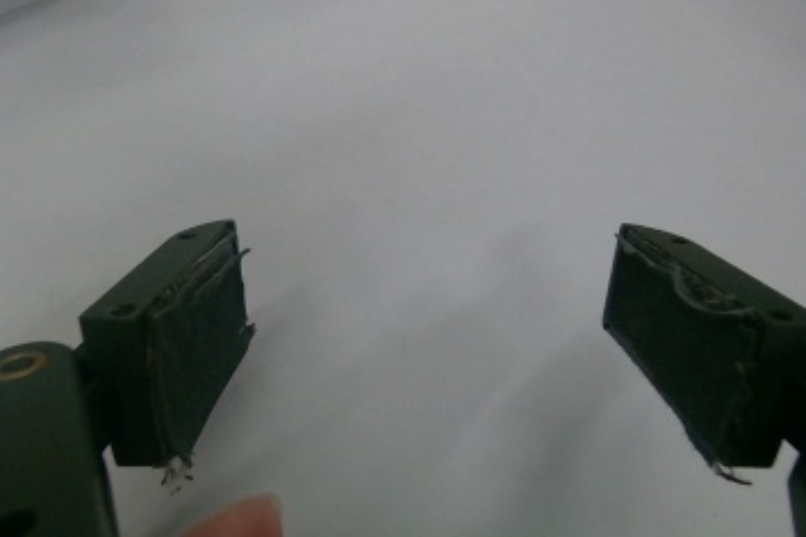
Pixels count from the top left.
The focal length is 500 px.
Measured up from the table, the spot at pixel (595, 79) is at 0 mm.
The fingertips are 20 mm off the table.
